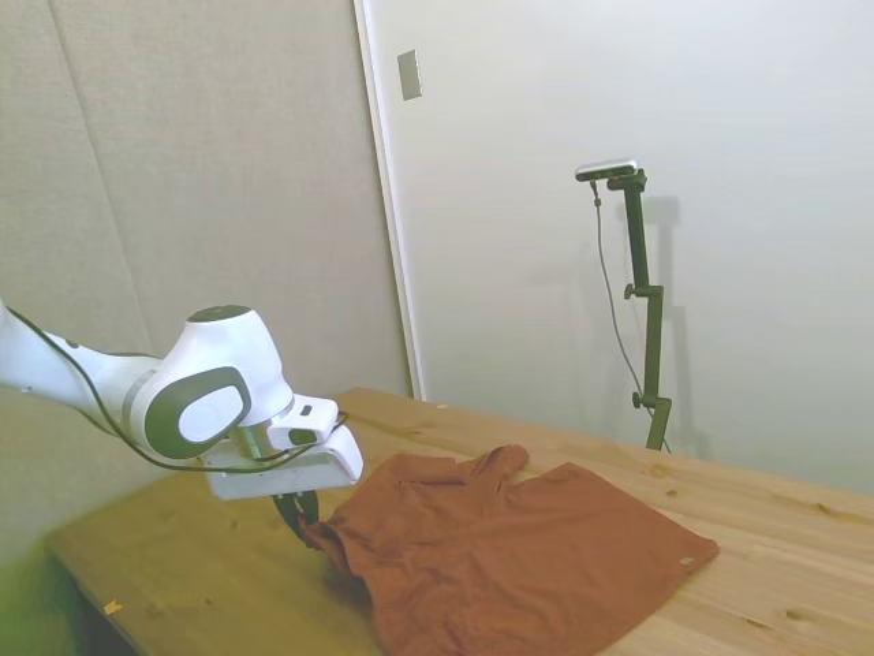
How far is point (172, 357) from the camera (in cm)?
57.5
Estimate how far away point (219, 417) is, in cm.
56.8
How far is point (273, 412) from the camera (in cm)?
63.7
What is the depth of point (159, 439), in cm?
53.7
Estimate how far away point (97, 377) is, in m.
0.59
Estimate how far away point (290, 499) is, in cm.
71.5
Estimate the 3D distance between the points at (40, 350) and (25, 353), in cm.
1.5
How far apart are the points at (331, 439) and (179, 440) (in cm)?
17.5
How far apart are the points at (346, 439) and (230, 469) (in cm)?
15.8
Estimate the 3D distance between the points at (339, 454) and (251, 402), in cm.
12.7
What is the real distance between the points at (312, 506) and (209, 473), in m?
0.14
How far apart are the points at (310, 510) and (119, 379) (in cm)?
28.7
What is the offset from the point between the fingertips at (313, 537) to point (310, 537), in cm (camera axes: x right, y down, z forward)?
0.0, -0.5, -1.4
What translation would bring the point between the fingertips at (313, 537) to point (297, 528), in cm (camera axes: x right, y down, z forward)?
-1.8, -2.0, -2.0
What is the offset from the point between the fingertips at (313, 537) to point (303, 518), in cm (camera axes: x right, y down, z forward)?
-0.6, -3.6, -2.8
